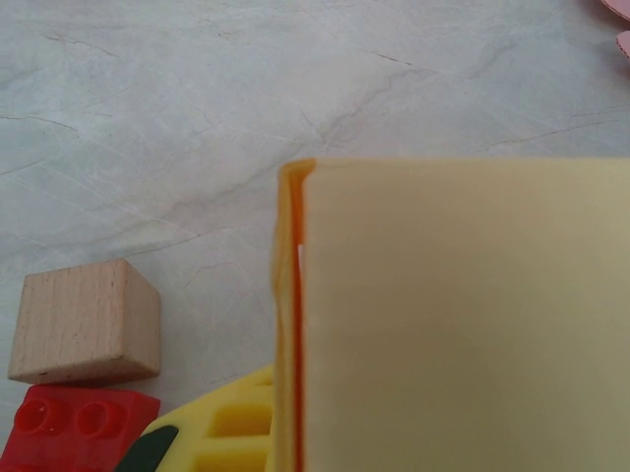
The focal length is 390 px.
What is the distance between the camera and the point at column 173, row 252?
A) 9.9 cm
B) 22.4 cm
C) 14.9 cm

C) 14.9 cm

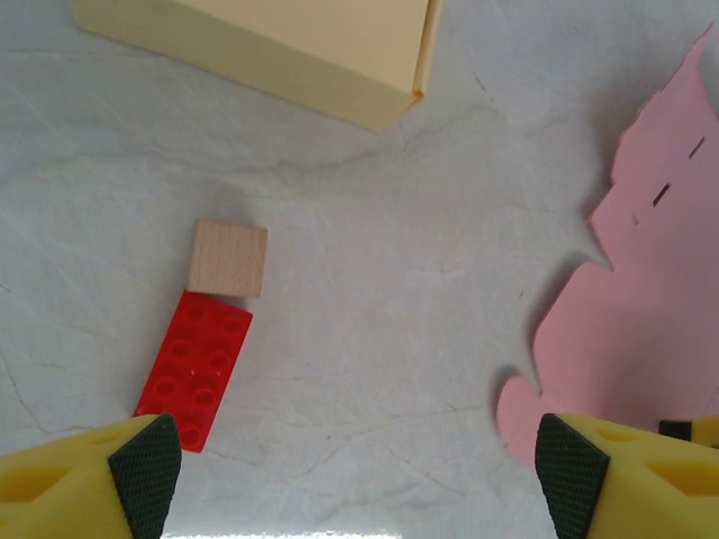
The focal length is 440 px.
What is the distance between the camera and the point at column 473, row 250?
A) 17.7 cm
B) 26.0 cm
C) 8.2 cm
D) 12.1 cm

B) 26.0 cm

